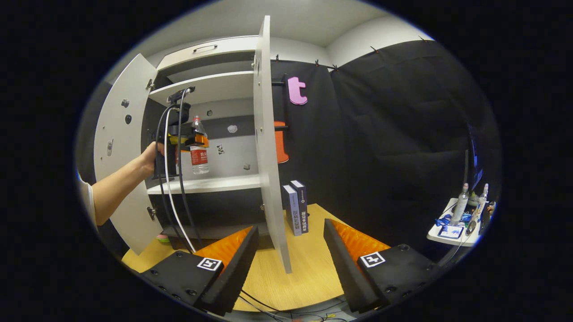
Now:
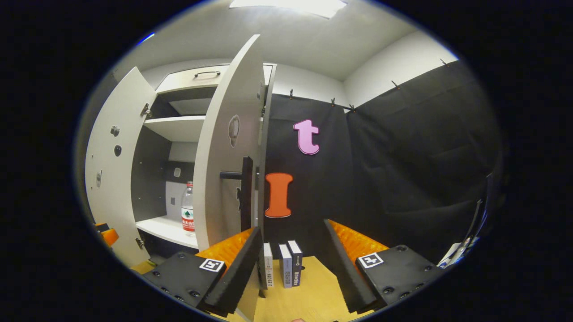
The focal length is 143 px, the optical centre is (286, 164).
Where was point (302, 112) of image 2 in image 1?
[289, 72]
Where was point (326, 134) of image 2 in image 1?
[312, 88]
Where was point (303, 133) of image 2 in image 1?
[291, 87]
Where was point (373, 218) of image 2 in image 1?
[365, 161]
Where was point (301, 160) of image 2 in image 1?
[292, 110]
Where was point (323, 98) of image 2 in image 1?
[308, 60]
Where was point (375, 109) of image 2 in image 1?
[356, 68]
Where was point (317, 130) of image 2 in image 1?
[304, 85]
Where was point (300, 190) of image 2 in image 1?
[294, 135]
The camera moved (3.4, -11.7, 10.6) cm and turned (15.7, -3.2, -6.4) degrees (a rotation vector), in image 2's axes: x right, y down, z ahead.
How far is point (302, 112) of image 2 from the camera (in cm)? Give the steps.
In image 1: (289, 72)
Lens distortion: too large to triangulate
Depth by eye ≈ 102.7 cm
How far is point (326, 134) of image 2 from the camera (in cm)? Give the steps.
In image 1: (312, 88)
Lens distortion: too large to triangulate
Depth by eye ≈ 101.9 cm
